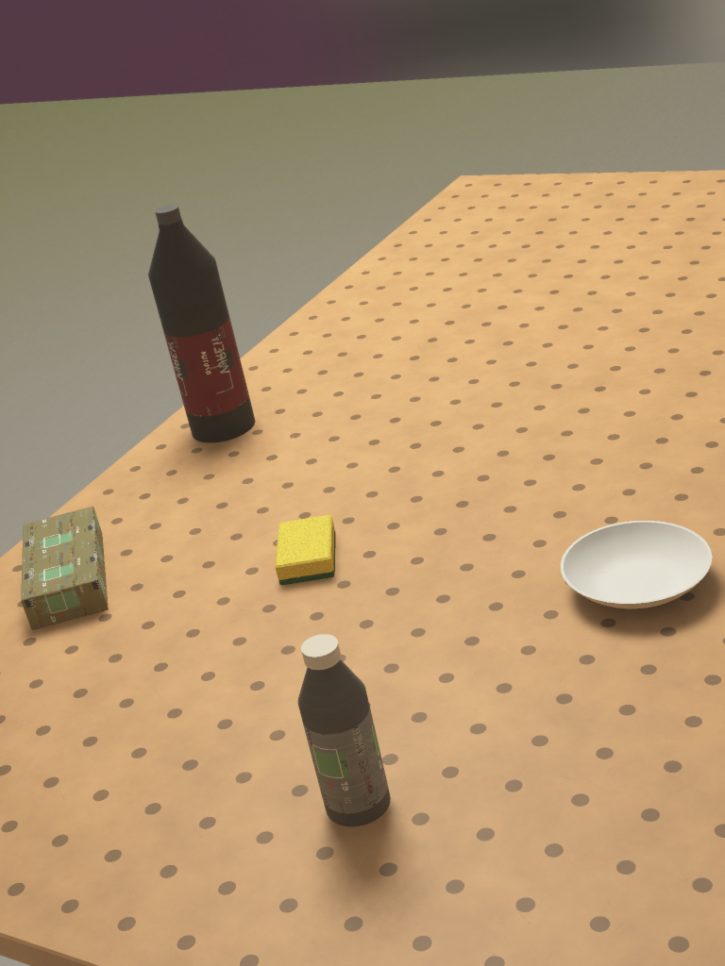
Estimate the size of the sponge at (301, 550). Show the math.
Actual size ≈ 6.4 cm
Opposite edges: (277, 554), (334, 545)
Size in pixels = √((334 - 277)² + (554 - 545)²) = 58 px
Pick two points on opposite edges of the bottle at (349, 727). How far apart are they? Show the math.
Actual size ≈ 5.5 cm
Opposite edges: (307, 738), (373, 722)
Size in pixels = √((373 - 307)² + (738 - 722)²) = 68 px
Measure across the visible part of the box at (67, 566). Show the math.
Actual size ≈ 9.2 cm
Opposite edges: (22, 578), (103, 557)
Size in pixels = √((103 - 22)² + (578 - 557)²) = 84 px
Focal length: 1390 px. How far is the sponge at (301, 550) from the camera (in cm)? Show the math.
Depth = focal length × actual size / size in pixels = 1390 × 6.4 / 58 = 153.4 cm
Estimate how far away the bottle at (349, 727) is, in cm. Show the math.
Depth = focal length × actual size / size in pixels = 1390 × 5.5 / 68 = 112.4 cm
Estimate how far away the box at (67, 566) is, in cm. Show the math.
Depth = focal length × actual size / size in pixels = 1390 × 9.2 / 84 = 152.2 cm
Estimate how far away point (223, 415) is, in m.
1.832
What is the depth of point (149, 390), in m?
3.681
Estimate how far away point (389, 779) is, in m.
1.209
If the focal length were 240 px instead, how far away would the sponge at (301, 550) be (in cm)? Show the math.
Depth = focal length × actual size / size in pixels = 240 × 6.4 / 58 = 26.5 cm
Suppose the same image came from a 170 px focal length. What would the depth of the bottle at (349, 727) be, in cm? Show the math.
Depth = focal length × actual size / size in pixels = 170 × 5.5 / 68 = 13.8 cm
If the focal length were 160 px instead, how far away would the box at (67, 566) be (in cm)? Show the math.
Depth = focal length × actual size / size in pixels = 160 × 9.2 / 84 = 17.5 cm
